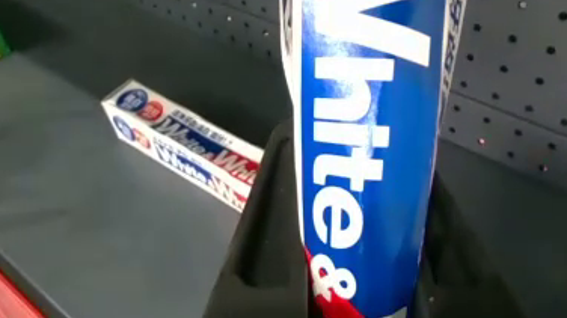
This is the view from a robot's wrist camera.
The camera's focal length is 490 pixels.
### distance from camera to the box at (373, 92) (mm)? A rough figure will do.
59 mm

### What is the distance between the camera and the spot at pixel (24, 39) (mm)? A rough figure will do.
541 mm

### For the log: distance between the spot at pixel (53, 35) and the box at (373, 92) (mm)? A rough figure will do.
558 mm

